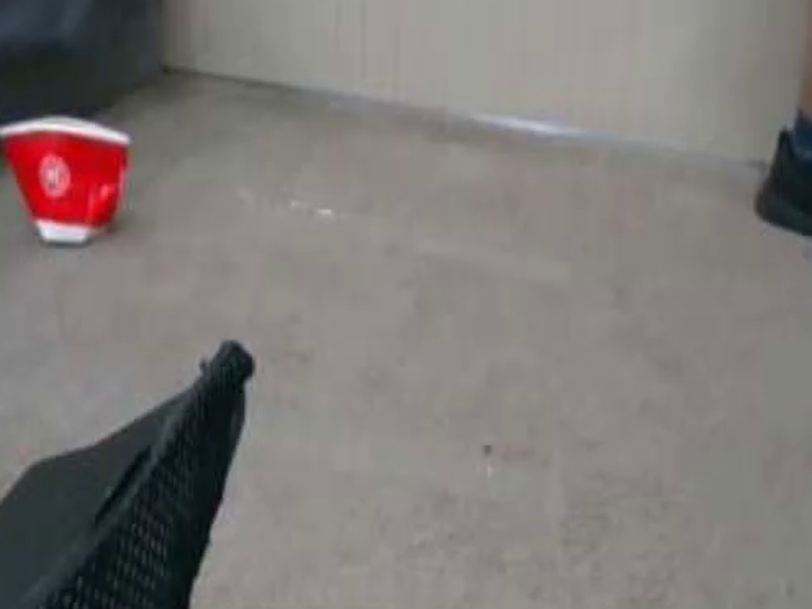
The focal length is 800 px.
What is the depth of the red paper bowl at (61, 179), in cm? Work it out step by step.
True size ≈ 12.4 cm
Edges: (15, 176), (124, 185)
Size in the image = √((124 − 15)² + (185 − 176)²) = 109 px
Depth = focal length × true size / size in the image = 800 × 12.4 / 109 = 91.0 cm
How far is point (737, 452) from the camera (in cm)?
74.9
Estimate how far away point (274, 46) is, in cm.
147.4
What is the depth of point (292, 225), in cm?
106.0
